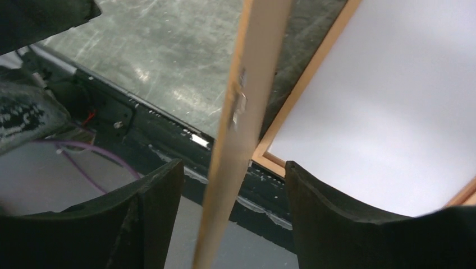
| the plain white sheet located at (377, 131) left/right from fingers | Right 21.3cm. |
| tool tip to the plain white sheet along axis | 16.2cm. |
